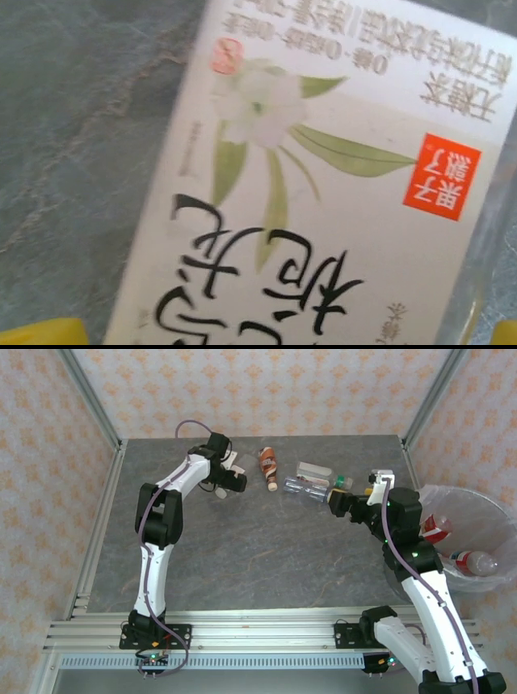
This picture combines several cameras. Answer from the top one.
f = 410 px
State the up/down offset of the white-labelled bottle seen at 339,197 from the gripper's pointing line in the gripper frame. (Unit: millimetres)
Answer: Up: 40 millimeters.
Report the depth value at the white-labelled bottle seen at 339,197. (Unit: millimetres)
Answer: 70 millimeters.
